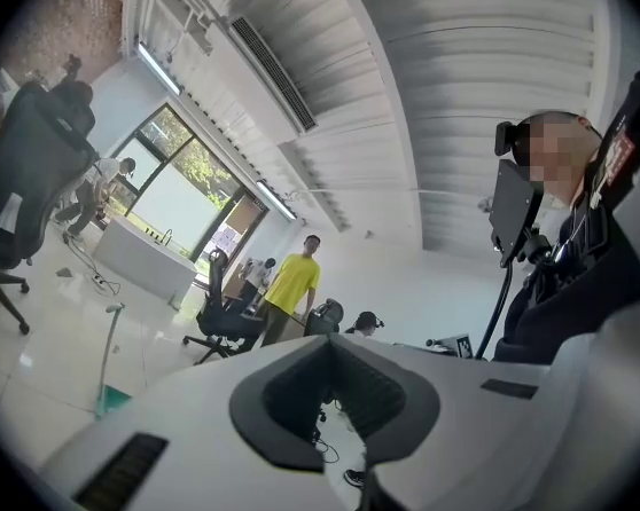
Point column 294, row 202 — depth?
The depth is 246.7 in.

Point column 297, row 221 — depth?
The depth is 294.3 in.

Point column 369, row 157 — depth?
The depth is 115.2 in.

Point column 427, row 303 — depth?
The depth is 151.4 in.

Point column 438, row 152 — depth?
The depth is 82.1 in.

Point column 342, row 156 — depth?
The depth is 127.6 in.

